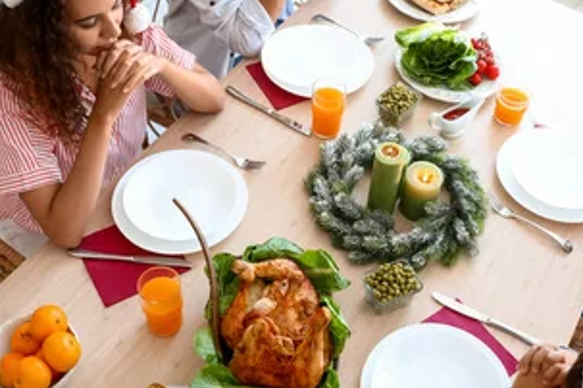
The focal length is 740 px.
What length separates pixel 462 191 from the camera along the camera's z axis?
4.74ft

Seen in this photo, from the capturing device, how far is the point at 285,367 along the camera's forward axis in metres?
1.12

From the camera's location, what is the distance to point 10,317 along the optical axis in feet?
4.18

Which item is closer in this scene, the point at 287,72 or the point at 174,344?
the point at 174,344

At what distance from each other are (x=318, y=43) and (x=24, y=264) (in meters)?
0.83

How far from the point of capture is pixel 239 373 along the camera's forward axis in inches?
45.0

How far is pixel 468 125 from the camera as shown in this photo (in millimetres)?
1628

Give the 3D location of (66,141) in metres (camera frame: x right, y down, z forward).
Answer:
(-0.45, -0.11, 1.50)

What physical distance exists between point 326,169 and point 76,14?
0.56 metres

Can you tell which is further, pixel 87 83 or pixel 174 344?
pixel 87 83

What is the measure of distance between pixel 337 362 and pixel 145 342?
316 mm

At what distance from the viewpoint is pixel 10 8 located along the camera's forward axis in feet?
4.52

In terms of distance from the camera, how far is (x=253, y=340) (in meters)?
1.12

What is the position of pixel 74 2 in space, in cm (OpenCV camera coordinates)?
(-39, -35, 134)

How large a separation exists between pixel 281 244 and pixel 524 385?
17.3 inches

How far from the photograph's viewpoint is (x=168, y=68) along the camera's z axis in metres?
1.49

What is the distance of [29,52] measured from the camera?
137cm

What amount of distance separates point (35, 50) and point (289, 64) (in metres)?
0.58

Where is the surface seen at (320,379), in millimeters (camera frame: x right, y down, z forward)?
(45, 280, 1161)

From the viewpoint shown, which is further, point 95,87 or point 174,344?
point 95,87

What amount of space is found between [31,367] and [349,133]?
2.53 ft
